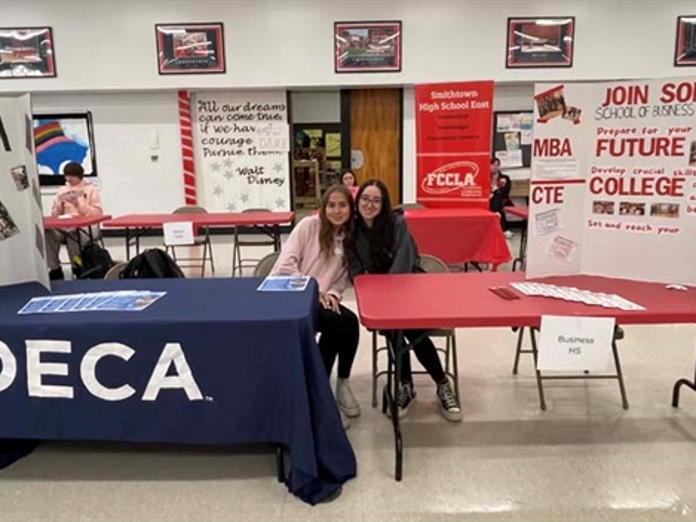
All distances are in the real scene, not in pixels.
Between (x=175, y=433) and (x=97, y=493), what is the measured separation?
0.40 m

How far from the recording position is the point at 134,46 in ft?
23.6

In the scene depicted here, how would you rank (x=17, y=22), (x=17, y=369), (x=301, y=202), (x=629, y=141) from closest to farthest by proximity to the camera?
(x=17, y=369) < (x=629, y=141) < (x=17, y=22) < (x=301, y=202)

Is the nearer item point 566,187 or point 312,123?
point 566,187

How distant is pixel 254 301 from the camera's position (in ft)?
6.98

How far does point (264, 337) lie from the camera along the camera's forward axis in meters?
1.90

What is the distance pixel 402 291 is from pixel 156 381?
1044mm

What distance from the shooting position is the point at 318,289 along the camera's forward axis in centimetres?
247

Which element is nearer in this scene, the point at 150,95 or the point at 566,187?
the point at 566,187

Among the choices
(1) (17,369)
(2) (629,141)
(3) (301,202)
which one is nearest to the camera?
(1) (17,369)

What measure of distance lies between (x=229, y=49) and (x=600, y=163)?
19.8ft

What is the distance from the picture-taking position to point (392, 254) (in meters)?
2.74

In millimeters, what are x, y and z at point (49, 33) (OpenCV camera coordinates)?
(-3952, -3016, 7098)

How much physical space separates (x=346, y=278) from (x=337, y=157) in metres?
5.90

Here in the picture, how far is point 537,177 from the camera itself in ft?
7.88

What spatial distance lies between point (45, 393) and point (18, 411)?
0.13m

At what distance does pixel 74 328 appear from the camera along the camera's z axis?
1.90m

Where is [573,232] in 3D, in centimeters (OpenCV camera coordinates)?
(101, -13, 248)

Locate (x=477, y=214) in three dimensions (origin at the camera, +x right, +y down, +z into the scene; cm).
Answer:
(111, -40, 474)

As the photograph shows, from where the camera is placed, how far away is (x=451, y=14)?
722cm

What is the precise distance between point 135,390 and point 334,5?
648cm

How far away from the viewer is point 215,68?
7263 mm

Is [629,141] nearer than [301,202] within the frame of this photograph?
Yes
